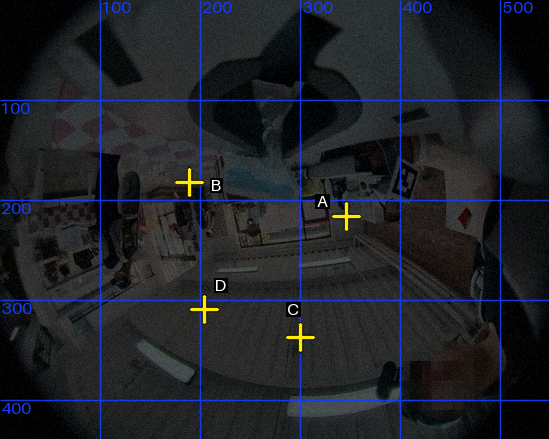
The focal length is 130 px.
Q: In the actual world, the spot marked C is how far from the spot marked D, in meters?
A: approx. 2.07 metres
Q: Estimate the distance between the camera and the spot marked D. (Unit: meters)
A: approx. 2.31 metres
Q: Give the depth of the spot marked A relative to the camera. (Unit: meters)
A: approx. 4.00 metres
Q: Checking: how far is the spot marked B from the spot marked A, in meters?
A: approx. 4.95 metres
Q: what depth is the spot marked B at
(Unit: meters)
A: approx. 3.15 metres
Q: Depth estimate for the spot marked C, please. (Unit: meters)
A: approx. 1.49 metres
